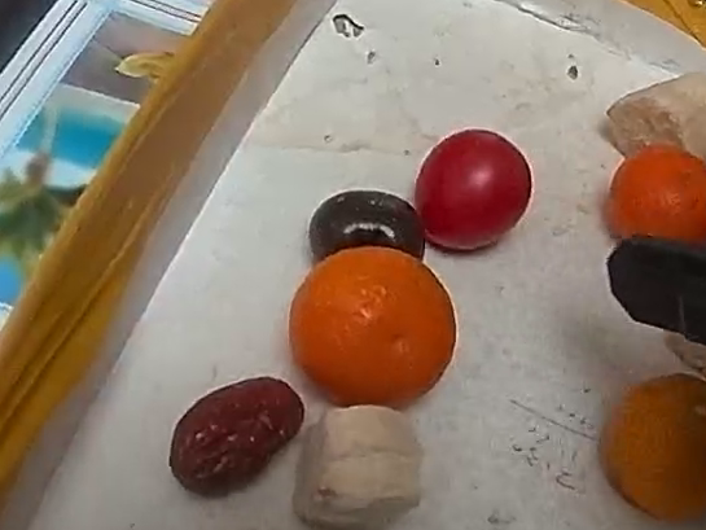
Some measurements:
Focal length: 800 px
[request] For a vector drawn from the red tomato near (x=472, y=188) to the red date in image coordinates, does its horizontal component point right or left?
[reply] left
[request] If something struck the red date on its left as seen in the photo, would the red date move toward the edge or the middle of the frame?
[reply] the middle
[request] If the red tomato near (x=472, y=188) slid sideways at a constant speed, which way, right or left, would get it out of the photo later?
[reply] left
